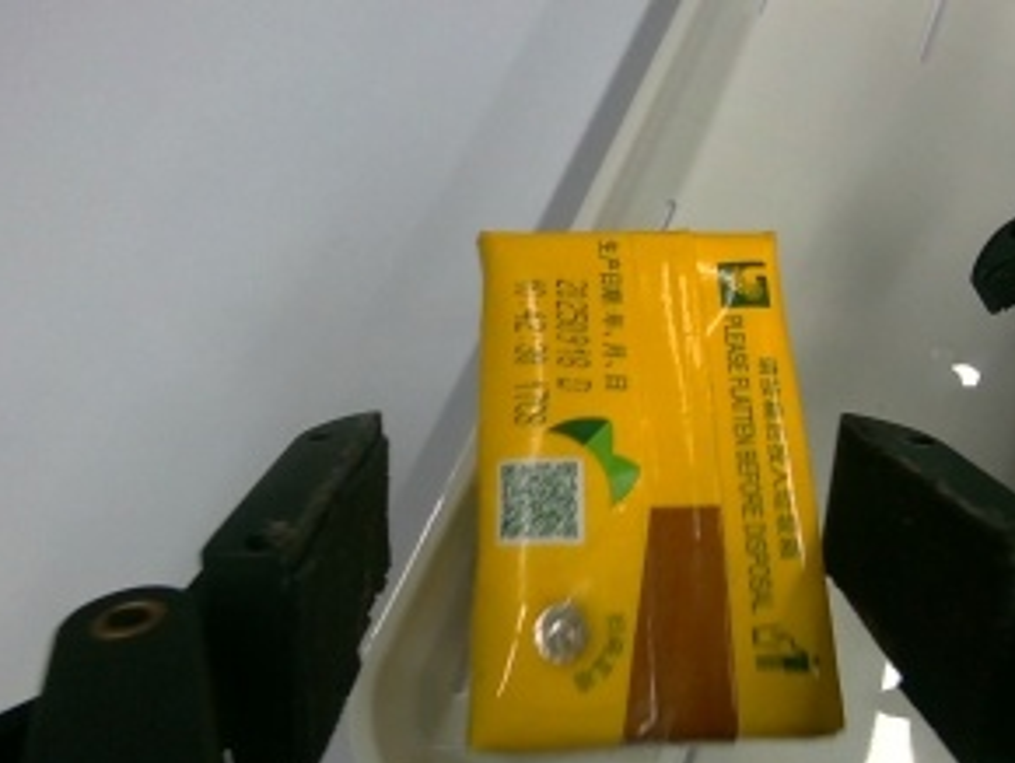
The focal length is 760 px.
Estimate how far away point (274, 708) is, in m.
0.073
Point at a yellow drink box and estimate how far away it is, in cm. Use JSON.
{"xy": [652, 617], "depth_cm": 10.2}
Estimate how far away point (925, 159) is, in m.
0.238
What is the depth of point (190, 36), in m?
0.261
